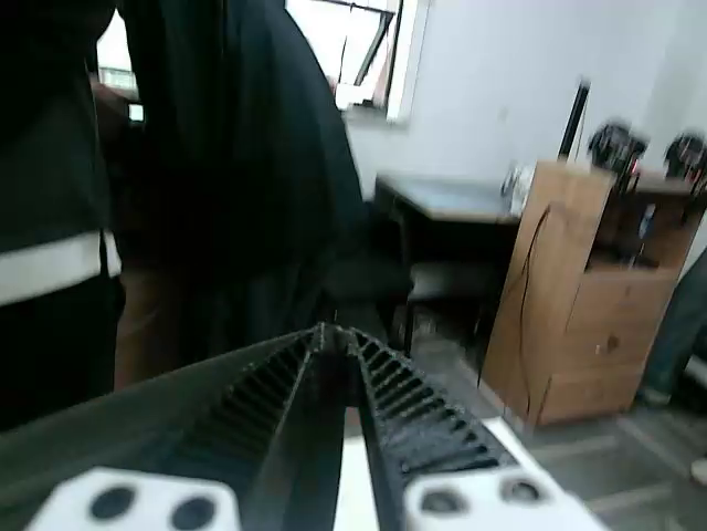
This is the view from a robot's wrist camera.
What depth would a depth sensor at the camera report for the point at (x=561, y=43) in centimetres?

256 centimetres.

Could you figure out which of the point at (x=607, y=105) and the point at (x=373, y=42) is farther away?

The point at (x=607, y=105).

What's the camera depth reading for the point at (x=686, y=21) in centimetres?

259 centimetres.

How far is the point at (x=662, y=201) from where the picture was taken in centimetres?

192 centimetres.

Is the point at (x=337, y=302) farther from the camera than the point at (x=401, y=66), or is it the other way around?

The point at (x=401, y=66).

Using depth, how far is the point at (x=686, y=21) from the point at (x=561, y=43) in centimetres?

69 centimetres.

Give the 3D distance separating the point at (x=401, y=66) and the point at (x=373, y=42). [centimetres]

50 centimetres.

